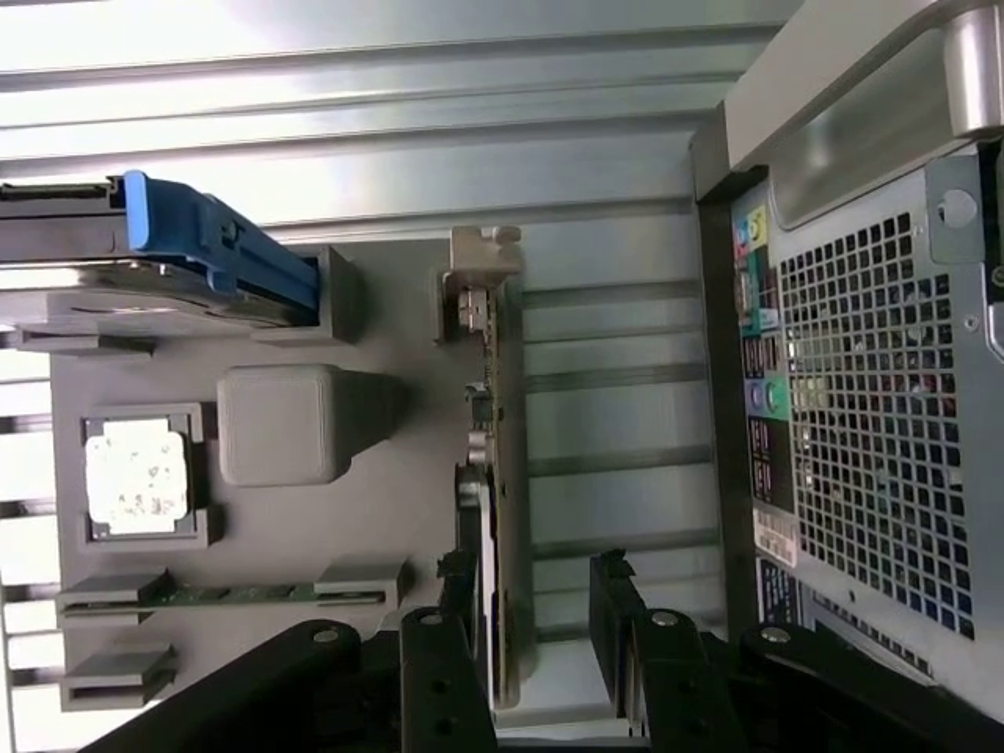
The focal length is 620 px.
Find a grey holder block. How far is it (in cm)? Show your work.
Location: (120, 678)
Endpoints: (115, 650), (119, 708)
Span in pixels = sqrt((119 - 115)^2 + (708 - 650)^2) = 58 px
True span: about 2.6 cm
Distance = focal length * true span / span in pixels = 620 * 2.6 / 58 = 27.8 cm
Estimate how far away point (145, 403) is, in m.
0.281
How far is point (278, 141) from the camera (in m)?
0.290
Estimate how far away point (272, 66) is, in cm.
29.0
